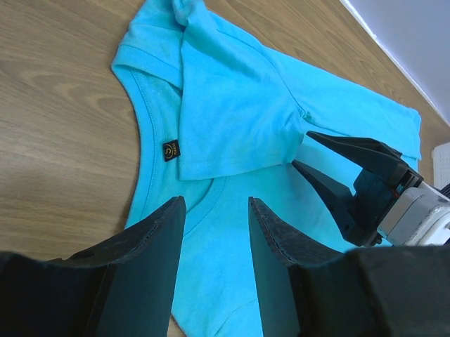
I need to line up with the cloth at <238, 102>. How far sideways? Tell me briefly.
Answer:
Should be 0.7 inches to the right.
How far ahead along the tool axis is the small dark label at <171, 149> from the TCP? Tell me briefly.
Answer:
3.7 inches ahead.
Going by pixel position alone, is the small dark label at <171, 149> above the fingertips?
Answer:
Yes.
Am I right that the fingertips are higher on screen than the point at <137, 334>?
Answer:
Yes.
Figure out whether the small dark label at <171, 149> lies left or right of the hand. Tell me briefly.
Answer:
I'd say left.
